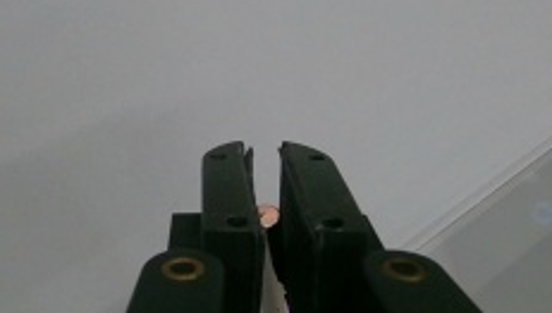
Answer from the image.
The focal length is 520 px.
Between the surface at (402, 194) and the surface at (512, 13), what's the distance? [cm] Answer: 11.4
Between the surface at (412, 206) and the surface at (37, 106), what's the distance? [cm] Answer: 12.4
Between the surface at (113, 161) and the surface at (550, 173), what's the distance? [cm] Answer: 15.7
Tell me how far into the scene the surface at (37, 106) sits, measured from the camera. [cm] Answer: 15.1
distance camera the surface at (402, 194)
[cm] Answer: 17.8
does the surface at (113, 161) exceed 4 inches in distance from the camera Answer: Yes
